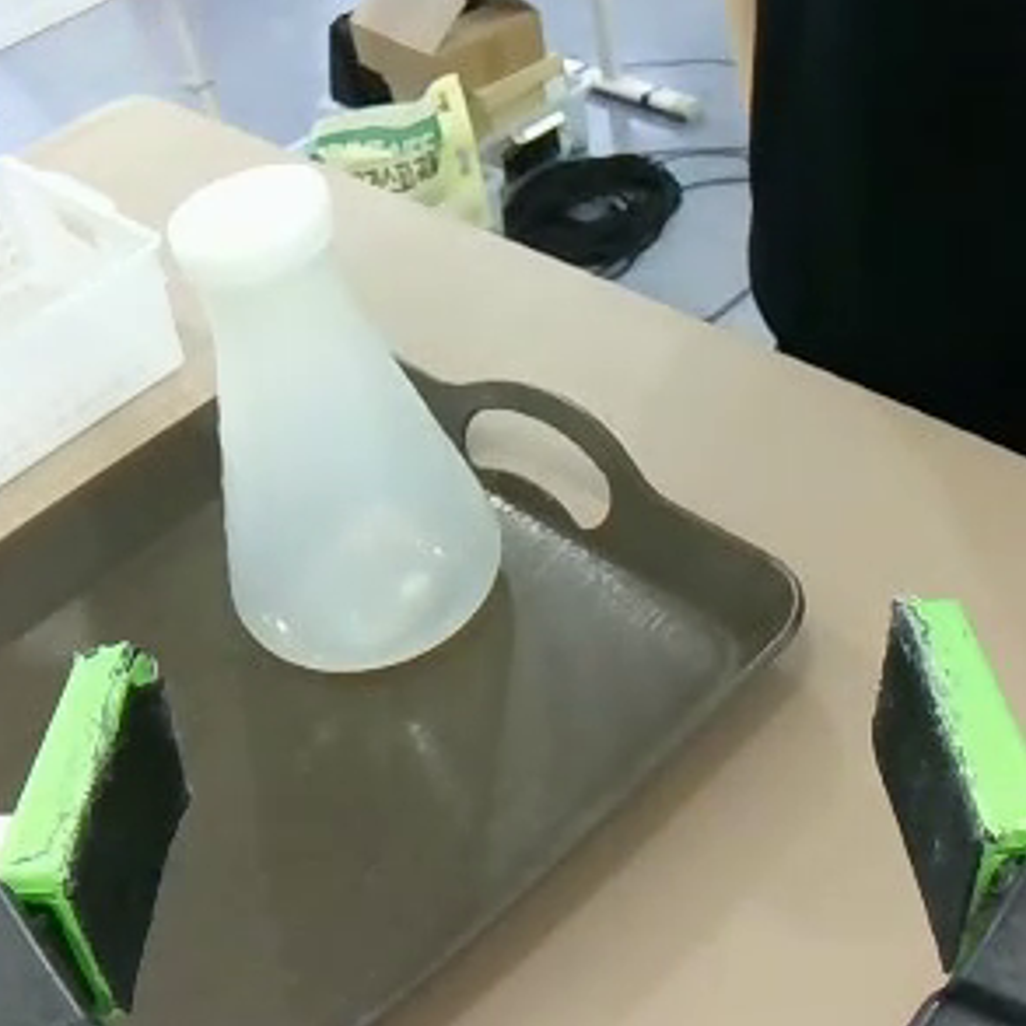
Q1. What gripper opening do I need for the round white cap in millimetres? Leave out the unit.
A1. 49

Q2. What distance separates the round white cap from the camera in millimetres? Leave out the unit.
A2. 365

